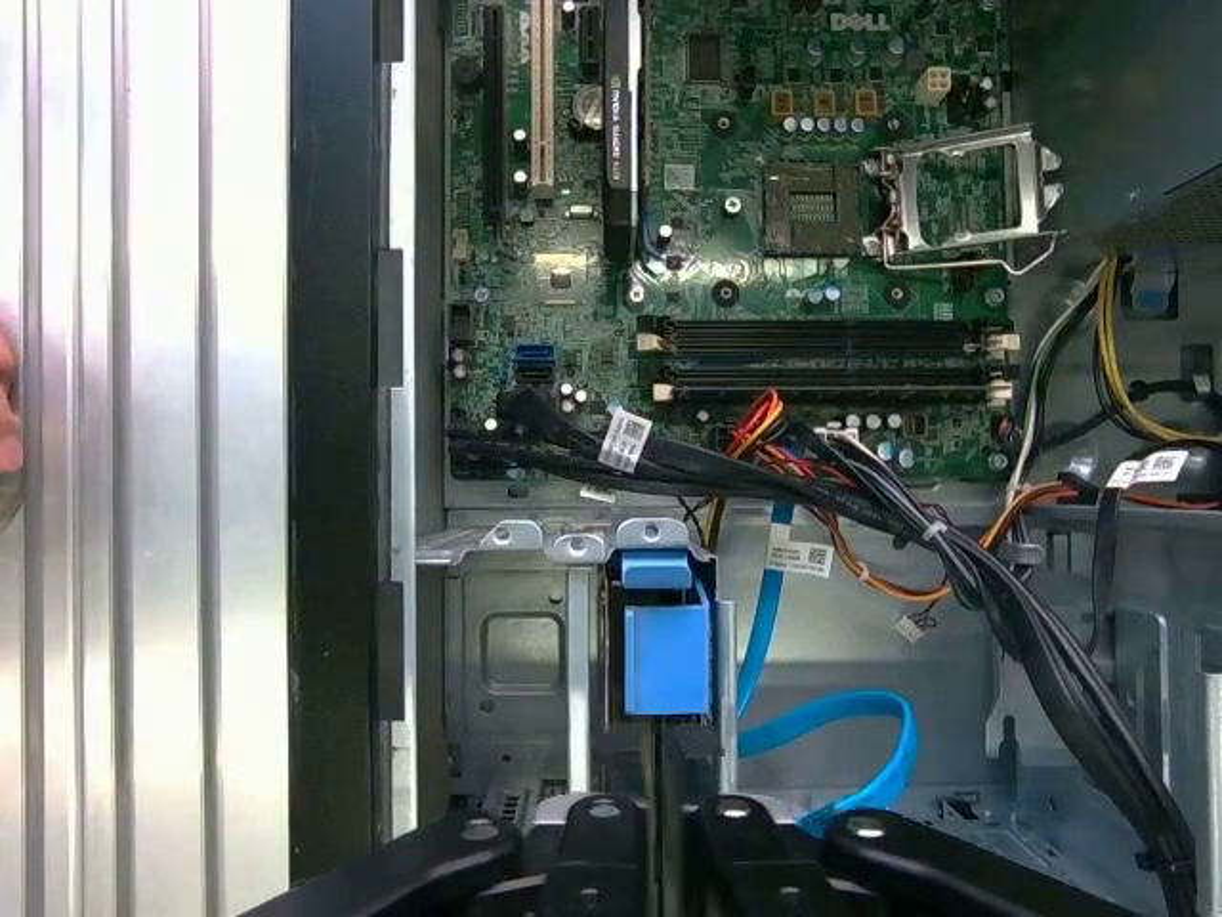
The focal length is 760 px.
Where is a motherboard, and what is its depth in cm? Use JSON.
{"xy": [673, 199], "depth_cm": 33.0}
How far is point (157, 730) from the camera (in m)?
0.341
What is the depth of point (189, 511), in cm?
34.3
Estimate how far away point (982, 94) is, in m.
0.329
